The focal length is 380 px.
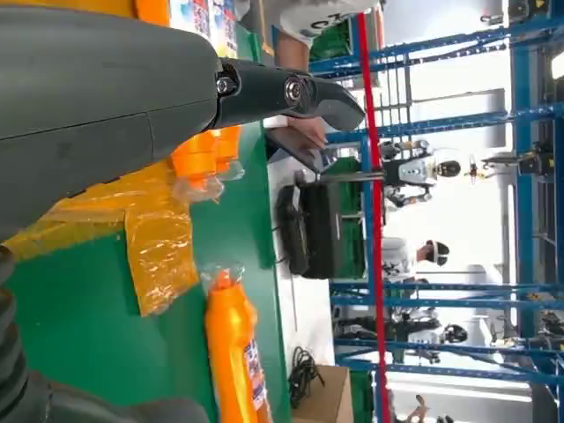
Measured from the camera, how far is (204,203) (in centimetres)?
55.4

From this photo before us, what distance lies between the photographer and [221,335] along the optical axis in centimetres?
49.7

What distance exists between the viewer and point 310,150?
0.848 meters

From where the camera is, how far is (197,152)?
16.47 inches

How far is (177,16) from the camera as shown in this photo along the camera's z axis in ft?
1.206

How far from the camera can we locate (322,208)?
37.37 inches
